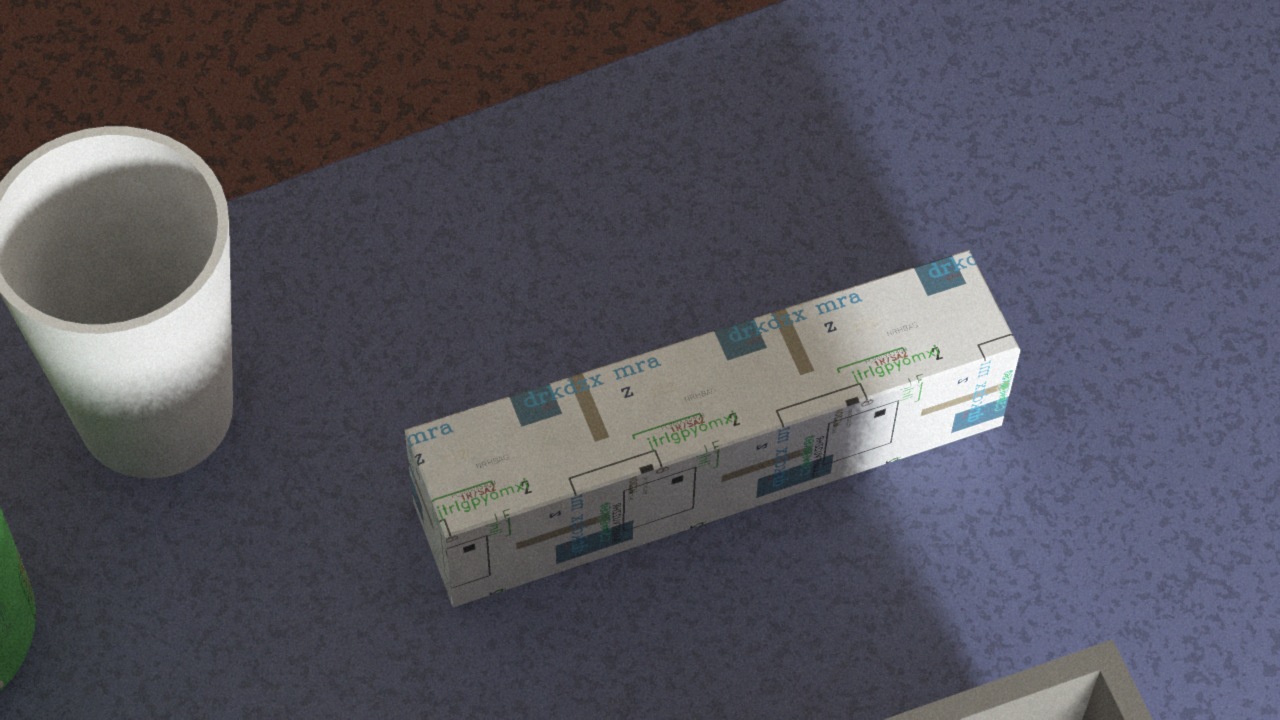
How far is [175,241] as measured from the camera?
2.848ft

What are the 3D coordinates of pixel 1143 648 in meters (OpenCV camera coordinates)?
(0.151, 0.086, 0.872)

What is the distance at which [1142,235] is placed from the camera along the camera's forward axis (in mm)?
945

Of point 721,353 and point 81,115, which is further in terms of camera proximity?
point 81,115

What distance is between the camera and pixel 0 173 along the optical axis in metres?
1.73

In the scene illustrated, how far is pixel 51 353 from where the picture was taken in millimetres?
822

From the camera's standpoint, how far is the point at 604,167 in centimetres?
95.5

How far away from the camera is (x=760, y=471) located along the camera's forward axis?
2.864 ft

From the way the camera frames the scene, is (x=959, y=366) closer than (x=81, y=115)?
Yes

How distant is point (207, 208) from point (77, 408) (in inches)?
2.92

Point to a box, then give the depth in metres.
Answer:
[710,426], 0.853 metres

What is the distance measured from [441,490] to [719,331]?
0.319 feet

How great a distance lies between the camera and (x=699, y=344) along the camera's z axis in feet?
2.84

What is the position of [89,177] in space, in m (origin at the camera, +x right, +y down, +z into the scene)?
(-0.160, -0.053, 0.845)

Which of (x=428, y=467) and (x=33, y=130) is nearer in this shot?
(x=428, y=467)

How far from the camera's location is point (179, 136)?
174.5 cm

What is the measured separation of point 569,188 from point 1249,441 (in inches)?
9.13

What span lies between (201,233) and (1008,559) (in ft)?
0.86
